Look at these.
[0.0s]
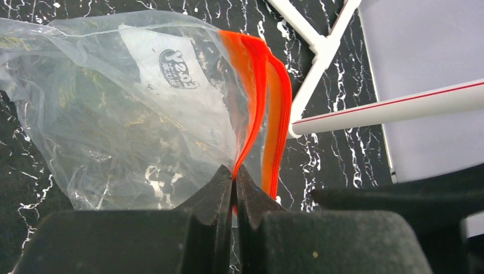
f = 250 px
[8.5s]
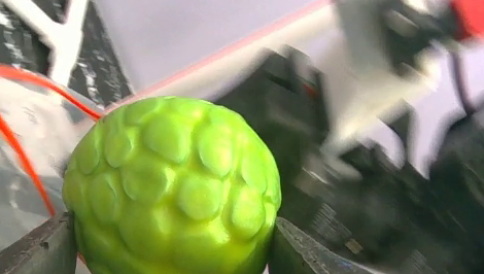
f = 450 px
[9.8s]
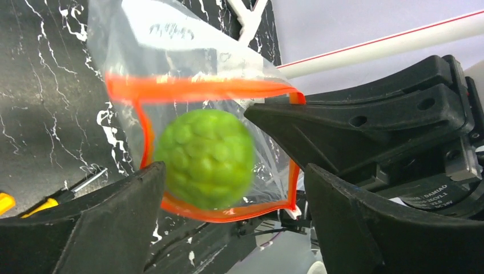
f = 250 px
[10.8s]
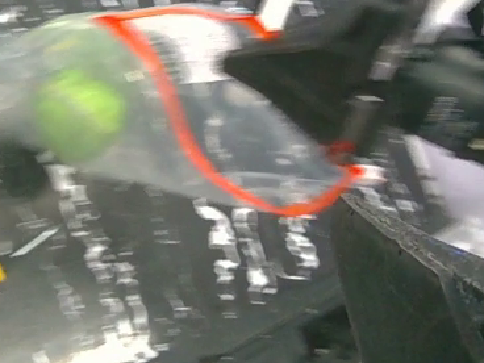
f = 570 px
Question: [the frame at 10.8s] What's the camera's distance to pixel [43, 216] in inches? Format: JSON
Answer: {"value_in": 19.2}

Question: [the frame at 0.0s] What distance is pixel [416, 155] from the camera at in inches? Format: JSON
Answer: {"value_in": 23.2}

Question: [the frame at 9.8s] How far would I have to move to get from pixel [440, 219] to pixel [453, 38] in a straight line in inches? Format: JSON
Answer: {"value_in": 12.3}

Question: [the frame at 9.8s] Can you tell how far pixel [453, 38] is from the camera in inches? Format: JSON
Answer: {"value_in": 10.8}

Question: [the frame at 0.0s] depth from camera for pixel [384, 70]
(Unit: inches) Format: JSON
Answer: {"value_in": 24.1}

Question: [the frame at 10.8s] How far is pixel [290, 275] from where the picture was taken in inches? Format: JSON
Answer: {"value_in": 25.6}

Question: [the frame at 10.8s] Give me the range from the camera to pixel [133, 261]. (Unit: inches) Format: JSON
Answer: {"value_in": 21.0}

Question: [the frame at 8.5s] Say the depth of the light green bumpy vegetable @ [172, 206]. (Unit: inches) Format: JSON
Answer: {"value_in": 4.8}

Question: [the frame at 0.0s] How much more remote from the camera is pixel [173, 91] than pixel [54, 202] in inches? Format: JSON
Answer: {"value_in": 2.6}

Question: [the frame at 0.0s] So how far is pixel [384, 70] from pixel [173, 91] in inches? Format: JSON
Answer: {"value_in": 21.1}

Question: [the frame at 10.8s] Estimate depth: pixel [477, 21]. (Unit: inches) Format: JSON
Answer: {"value_in": 10.6}

